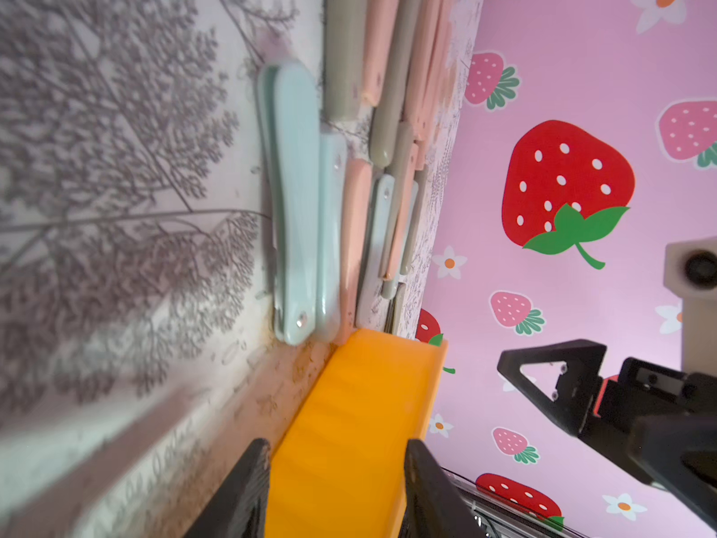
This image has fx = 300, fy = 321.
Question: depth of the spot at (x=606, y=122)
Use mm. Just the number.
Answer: 436

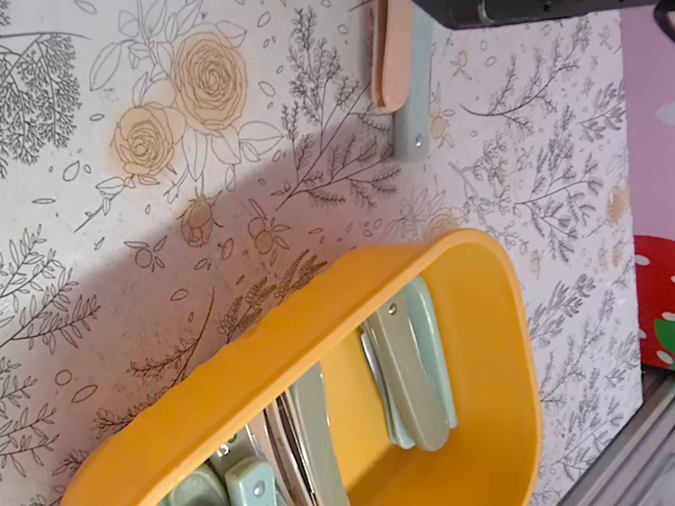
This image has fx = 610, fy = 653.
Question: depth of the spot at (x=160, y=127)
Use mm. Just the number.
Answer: 241

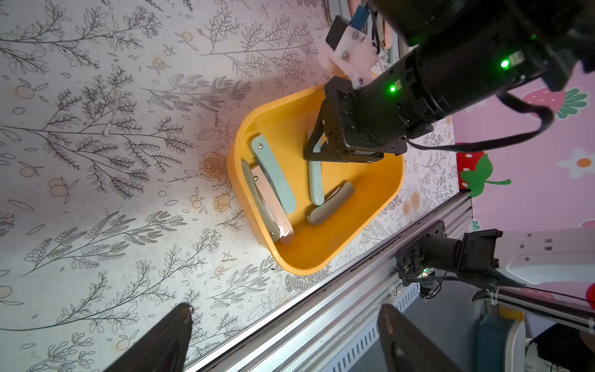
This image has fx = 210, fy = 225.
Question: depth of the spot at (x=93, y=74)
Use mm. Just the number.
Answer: 174

